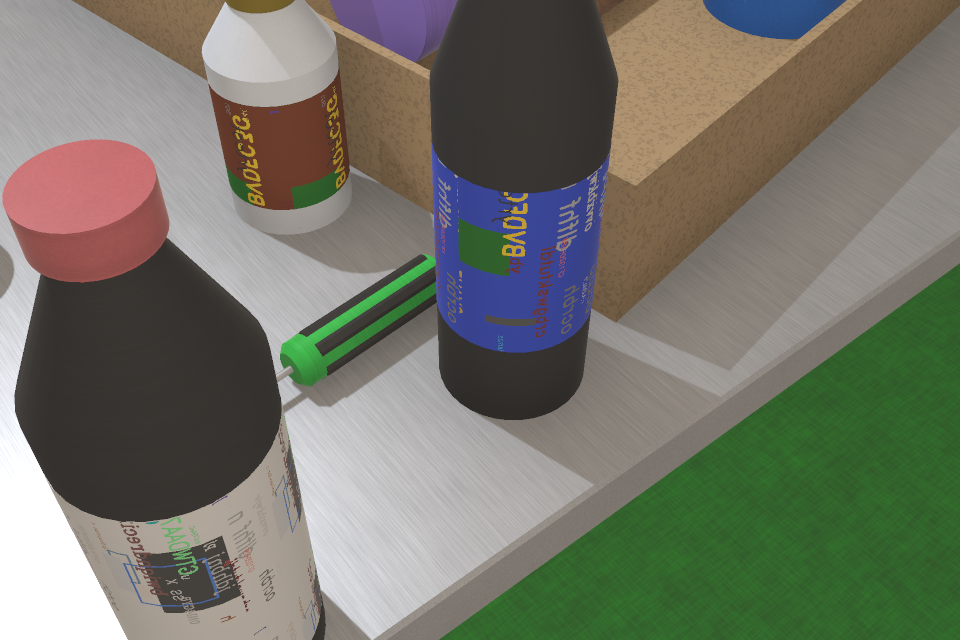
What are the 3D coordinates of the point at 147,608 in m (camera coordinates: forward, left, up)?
(0.277, 0.088, -0.077)

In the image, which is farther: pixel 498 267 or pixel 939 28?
pixel 939 28

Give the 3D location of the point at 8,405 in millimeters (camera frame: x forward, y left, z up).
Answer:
(415, 187, -34)

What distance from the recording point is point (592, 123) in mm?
319

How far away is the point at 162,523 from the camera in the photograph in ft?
0.811

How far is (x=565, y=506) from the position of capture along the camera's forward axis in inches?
15.13

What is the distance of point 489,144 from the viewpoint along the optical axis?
317 millimetres

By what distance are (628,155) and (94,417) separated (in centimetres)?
35.2

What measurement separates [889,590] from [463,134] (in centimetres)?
113.5

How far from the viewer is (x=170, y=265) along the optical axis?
0.226 metres

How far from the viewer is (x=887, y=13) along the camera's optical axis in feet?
1.737

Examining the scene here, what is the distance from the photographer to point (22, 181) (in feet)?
0.693

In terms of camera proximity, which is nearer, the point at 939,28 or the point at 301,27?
the point at 301,27

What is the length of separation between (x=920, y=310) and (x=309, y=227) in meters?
1.335

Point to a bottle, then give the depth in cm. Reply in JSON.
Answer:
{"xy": [156, 410], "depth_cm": 22.8}

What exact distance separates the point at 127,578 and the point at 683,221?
0.913ft

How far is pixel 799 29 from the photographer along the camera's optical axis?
0.596 meters

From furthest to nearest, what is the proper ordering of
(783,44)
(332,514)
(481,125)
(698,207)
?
(783,44), (698,207), (332,514), (481,125)
